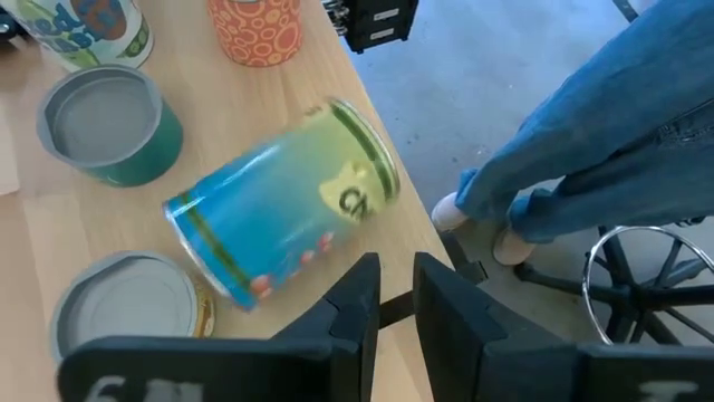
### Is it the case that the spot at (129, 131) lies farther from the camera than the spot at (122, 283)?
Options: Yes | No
Yes

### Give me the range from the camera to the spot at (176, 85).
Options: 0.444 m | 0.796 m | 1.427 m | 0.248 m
0.248 m

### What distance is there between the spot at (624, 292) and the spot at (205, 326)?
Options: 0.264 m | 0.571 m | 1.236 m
1.236 m

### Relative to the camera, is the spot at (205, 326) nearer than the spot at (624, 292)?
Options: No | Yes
Yes

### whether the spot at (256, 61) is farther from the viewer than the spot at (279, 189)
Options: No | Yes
Yes

